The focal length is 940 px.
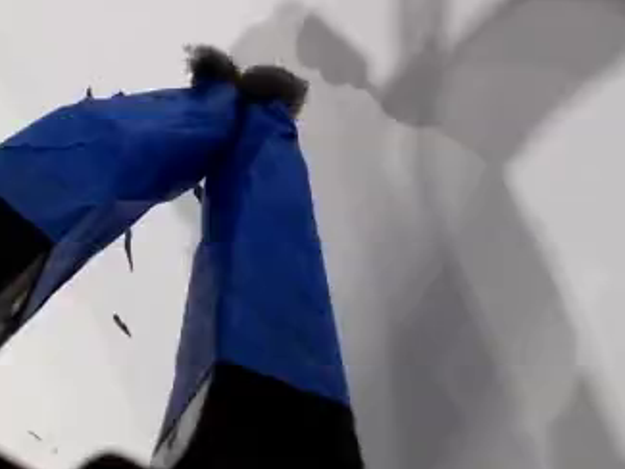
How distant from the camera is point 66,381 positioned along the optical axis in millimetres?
276

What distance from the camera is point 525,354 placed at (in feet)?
0.669

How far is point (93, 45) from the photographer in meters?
0.241

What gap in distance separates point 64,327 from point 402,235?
0.114m

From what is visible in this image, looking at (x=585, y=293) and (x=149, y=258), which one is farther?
(x=149, y=258)

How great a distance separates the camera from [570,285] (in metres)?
0.196

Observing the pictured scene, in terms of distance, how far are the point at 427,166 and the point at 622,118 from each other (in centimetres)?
4.0

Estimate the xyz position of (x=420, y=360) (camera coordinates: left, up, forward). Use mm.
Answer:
(-24, -28, 216)

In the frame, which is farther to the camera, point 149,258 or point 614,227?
point 149,258

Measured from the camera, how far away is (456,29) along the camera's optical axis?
19.4 centimetres

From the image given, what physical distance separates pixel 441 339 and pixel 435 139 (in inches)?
1.75

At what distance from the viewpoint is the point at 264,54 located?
0.216 m

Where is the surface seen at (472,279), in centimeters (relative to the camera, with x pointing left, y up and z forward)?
(-3.4, -0.9, 20.6)

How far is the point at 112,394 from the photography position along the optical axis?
26.7cm

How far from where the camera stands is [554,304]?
199 millimetres

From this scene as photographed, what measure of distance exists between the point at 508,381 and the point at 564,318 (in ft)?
0.063

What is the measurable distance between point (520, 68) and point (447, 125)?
0.063ft

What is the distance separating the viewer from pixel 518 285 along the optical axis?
0.660 feet

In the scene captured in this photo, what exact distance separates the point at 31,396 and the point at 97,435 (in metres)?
0.027

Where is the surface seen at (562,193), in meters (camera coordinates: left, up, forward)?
(-0.049, 0.008, 0.192)
